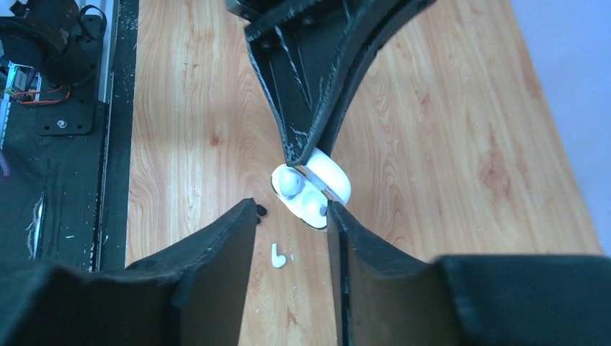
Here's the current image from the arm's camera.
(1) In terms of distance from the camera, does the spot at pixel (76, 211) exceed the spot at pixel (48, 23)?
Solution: Yes.
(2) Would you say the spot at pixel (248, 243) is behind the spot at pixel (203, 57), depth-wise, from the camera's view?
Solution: No.
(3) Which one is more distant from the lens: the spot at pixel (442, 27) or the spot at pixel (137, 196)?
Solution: The spot at pixel (442, 27).
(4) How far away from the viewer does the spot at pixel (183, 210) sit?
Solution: 0.415 meters.
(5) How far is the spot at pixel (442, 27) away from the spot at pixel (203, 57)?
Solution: 0.439 meters.
